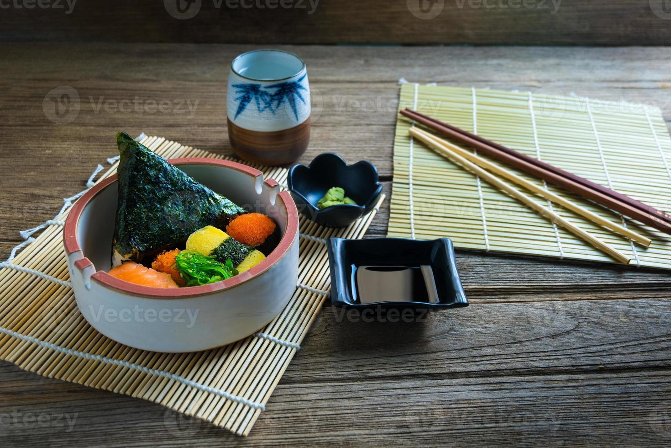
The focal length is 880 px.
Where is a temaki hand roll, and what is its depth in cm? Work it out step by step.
Position in the image: (159, 205)
Edges: (118, 184), (225, 226)
Span in the image = √((225 − 118)² + (226 − 184)²) = 115 px
Real span ≈ 7.7 cm
Distance from the camera = focal length × real span ÷ span in the image = 880 × 7.7 ÷ 115 = 58.9 cm
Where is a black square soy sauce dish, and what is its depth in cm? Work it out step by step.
Position in the image: (393, 267)
Edges: (330, 266), (459, 278)
Span in the image = √((459 − 330)² + (278 − 266)²) = 130 px
Real span ≈ 9.2 cm
Distance from the camera = focal length × real span ÷ span in the image = 880 × 9.2 ÷ 130 = 62.3 cm
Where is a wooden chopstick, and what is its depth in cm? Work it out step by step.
Position in the image: (538, 190)
Edges: (415, 130), (649, 244)
Span in the image = √((649 − 415)² + (244 − 130)²) = 260 px
Real span ≈ 21.1 cm
Distance from the camera = focal length × real span ÷ span in the image = 880 × 21.1 ÷ 260 = 71.4 cm
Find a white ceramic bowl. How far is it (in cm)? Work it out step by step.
Position in the image: (192, 303)
Edges: (73, 287), (296, 253)
Span in the image = √((296 − 73)² + (287 − 253)²) = 226 px
Real span ≈ 14.3 cm
Distance from the camera = focal length × real span ÷ span in the image = 880 × 14.3 ÷ 226 = 55.7 cm
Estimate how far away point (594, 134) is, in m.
0.806
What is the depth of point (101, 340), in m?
0.578
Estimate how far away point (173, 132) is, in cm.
78.9
